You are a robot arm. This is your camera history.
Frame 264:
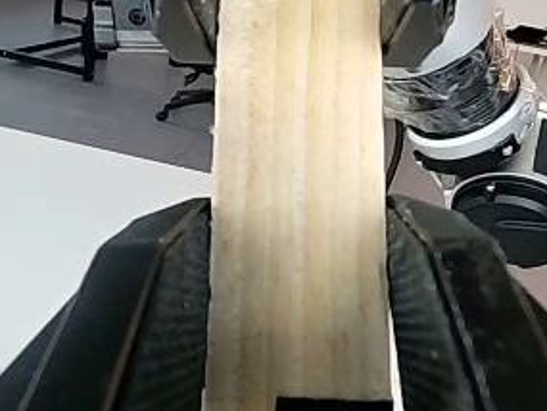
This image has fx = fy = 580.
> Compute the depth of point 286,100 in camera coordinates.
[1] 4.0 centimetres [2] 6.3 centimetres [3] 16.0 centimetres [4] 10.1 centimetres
[4] 10.1 centimetres
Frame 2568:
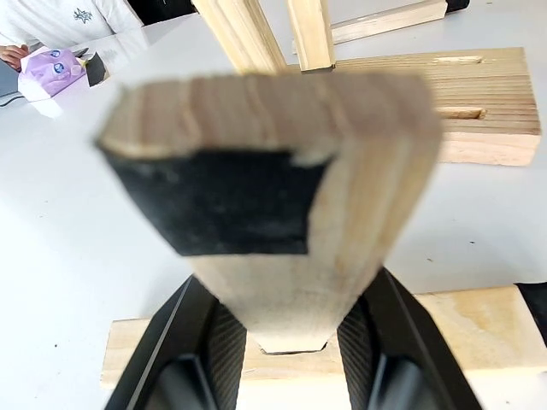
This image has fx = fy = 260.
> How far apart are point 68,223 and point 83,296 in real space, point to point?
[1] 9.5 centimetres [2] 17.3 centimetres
[1] 9.5 centimetres
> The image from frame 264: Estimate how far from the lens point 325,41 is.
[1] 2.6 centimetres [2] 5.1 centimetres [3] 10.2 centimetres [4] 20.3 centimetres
[3] 10.2 centimetres
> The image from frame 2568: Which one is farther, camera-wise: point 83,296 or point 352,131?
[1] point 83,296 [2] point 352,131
[1] point 83,296
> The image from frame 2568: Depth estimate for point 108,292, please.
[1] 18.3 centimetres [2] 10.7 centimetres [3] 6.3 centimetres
[1] 18.3 centimetres
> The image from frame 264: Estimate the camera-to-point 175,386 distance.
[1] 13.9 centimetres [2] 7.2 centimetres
[2] 7.2 centimetres
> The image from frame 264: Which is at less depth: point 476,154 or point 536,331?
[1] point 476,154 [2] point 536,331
[2] point 536,331
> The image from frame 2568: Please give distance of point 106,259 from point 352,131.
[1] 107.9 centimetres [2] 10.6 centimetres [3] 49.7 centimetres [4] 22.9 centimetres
[4] 22.9 centimetres
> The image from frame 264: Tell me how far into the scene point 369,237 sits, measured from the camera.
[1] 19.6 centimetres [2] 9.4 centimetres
[2] 9.4 centimetres
